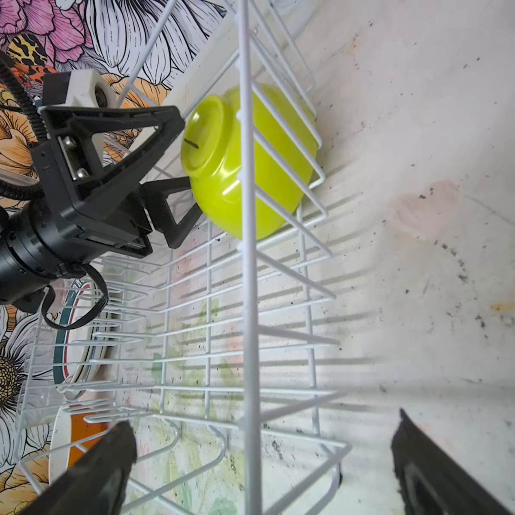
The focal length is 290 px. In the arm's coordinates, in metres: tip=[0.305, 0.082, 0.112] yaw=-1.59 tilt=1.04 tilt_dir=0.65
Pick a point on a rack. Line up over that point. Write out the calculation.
Rack: pixel (177, 328)
Spot straight below the gripper: (392, 405)
Error right in the picture ≈ -0.248 m
Error up in the picture ≈ 0.060 m
Picture right, in the arm's axes = (cos(yaw), sin(yaw)) = (cos(-1.59), sin(-1.59)) = (-0.019, -1.000)
Picture up, in the arm's axes = (-sin(yaw), cos(yaw)) = (1.000, -0.019)
Move = error right × picture right + error up × picture up = -0.248 × (-0.019, -1.000) + 0.060 × (1.000, -0.019) = (0.065, 0.247) m
Goal = tip + move = (0.305, 0.082) + (0.065, 0.247) = (0.370, 0.329) m
Distance to move = √(0.065² + 0.247²) = 0.255 m
Already lined up (within 0.02 m)? 0.255 ≥ 0.02, so no
